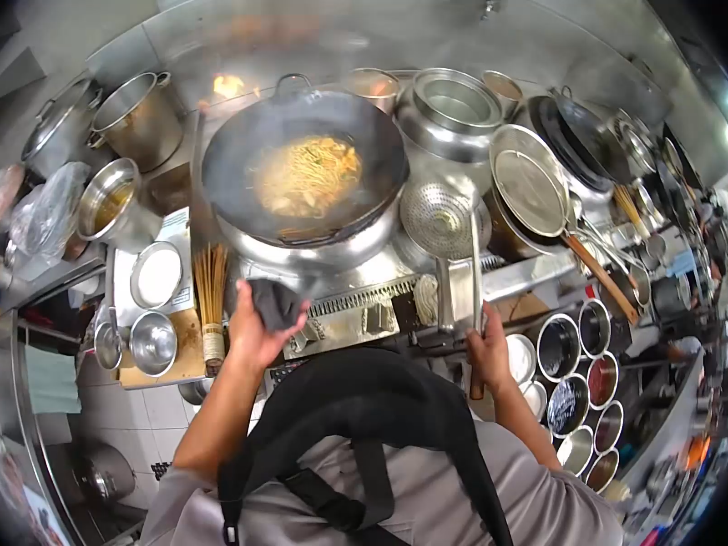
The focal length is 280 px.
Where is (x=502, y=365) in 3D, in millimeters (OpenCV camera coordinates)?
(237, 155, 412)

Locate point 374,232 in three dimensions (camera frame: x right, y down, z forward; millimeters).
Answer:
(25, -94, 653)

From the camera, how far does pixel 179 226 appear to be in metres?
0.618

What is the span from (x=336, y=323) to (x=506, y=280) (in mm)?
456

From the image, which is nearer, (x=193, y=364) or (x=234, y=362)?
(x=234, y=362)

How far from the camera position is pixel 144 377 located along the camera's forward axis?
0.495 m

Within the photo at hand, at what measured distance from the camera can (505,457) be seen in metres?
0.194

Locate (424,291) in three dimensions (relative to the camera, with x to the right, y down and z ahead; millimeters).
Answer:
(126, 38, 568)

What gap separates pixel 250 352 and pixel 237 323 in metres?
0.047

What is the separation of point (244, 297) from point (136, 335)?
0.396m

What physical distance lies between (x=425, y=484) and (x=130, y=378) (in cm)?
72.5

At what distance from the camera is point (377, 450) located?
18.9cm

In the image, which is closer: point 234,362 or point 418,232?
point 234,362

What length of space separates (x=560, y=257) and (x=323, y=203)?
69.4 centimetres

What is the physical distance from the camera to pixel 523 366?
1.786ft

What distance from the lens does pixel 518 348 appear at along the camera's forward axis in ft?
1.852

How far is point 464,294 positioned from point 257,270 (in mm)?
504

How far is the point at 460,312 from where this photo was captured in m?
0.587

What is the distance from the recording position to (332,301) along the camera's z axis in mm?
669

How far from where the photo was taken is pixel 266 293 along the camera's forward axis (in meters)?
0.388
